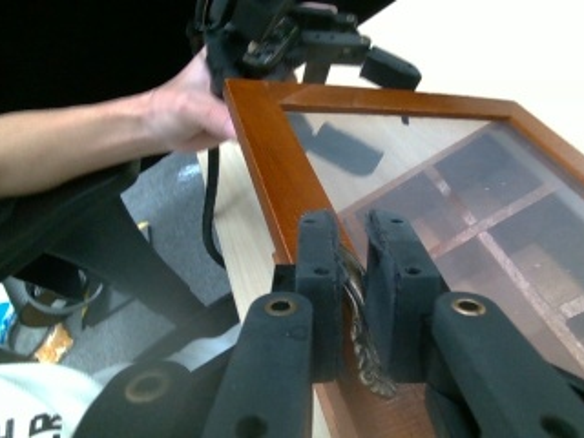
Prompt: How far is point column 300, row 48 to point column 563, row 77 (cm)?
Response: 23.0 cm.

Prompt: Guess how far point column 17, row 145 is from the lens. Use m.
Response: 0.378 m.

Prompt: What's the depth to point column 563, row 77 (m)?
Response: 0.320 m.

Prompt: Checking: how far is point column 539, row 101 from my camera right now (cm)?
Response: 31.8 cm.

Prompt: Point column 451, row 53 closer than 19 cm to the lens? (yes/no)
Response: No.

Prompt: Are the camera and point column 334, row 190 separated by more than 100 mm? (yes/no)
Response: Yes.

